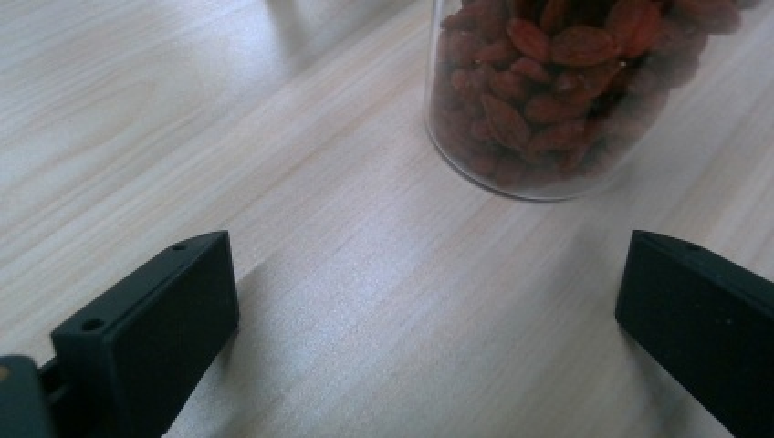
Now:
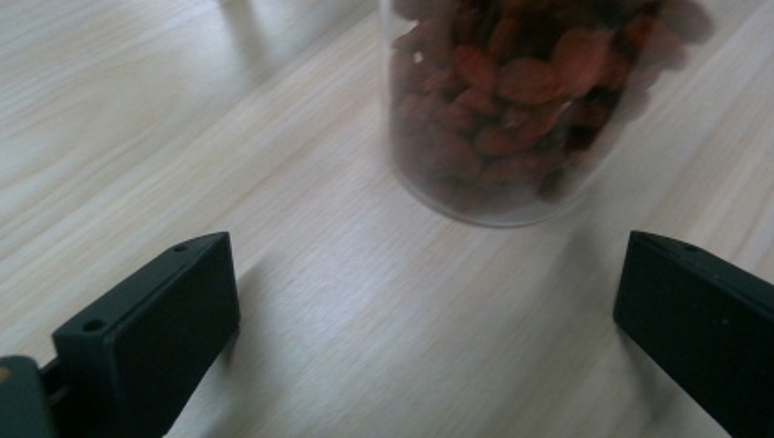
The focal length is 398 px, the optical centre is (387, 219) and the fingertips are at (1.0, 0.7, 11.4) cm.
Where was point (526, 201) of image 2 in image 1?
[568, 173]
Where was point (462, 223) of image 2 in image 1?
[504, 197]
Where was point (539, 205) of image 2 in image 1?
[580, 178]
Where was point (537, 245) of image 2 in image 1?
[573, 222]
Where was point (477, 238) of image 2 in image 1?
[517, 212]
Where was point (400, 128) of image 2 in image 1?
[446, 104]
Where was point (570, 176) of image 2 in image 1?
[612, 148]
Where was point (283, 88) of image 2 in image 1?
[328, 72]
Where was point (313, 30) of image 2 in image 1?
[354, 19]
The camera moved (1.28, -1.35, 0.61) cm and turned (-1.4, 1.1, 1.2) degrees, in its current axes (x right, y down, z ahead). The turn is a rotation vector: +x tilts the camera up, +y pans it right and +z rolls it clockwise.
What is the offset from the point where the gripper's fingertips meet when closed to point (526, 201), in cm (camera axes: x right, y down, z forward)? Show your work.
Match in image 1: (568, 173)
Lens distortion: small
Without the rotation = (568, 173) rotated by (1.4, -1.1, -1.2) degrees = (558, 160)
Shift in y = 160 - 201 = -41 px
Pixels from centre = 160 - 219 = -59 px
Depth = (focal length · move down - pixels from centre · move ahead) / shift = (398 · (-1.35) - (-59) · 0.61) / (-41) = (-537.3 - (-35.99)) / (-41) = -501.31 / (-41) = 12.2 cm
Right of the camera = (x - centre x) · depth / focal length = (526 - 387) · 12.2 / 398 = 4.3 cm
Down from the camera = (y - centre y) · depth / focal length = (201 - 219) · 12.2 / 398 = -0.6 cm
Offset = (right, down, depth) - fingertips = (4.3, -0.6, 12.2) - (1.0, 0.7, 11.4) = (3.3, -1.3, 0.8) cm
Is that point where the fingertips would close? maybe
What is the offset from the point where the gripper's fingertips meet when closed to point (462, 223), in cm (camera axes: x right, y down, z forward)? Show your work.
Match in image 1: (504, 197)
Lens distortion: small
Without the rotation = (504, 197) rotated by (1.4, -1.1, -1.2) degrees = (495, 185)
Shift in y = 185 - 223 = -38 px
Pixels from centre = 185 - 219 = -34 px
Depth = (focal length · move down - pixels from centre · move ahead) / shift = (398 · (-1.35) - (-34) · 0.61) / (-38) = (-537.3 - (-20.74)) / (-38) = -516.56 / (-38) = 13.6 cm
Right of the camera = (x - centre x) · depth / focal length = (462 - 387) · 13.6 / 398 = 2.6 cm
Down from the camera = (y - centre y) · depth / focal length = (223 - 219) · 13.6 / 398 = 0.1 cm
Offset = (right, down, depth) - fingertips = (2.6, 0.1, 13.6) - (1.0, 0.7, 11.4) = (1.6, -0.6, 2.2) cm
Is that point where the fingertips would close? no
